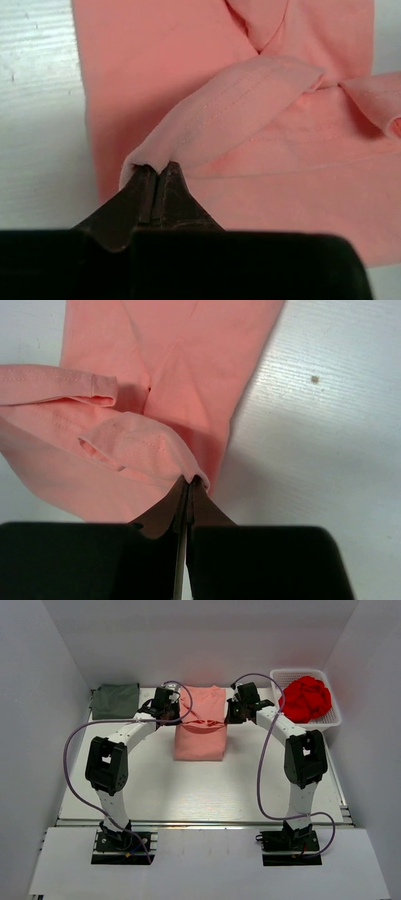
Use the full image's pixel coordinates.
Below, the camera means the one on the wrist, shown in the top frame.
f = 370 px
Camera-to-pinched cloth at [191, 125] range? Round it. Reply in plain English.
Roughly 16cm.
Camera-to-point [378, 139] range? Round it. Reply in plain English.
Roughly 22cm.
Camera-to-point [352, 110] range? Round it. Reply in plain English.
Roughly 22cm.
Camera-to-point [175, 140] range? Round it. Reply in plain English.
Roughly 15cm.
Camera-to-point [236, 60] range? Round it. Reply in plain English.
Roughly 26cm.
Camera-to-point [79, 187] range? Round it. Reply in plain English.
Roughly 24cm.
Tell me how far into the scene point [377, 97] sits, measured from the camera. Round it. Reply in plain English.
It's about 20cm away.
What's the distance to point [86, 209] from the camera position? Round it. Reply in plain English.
25cm, roughly.
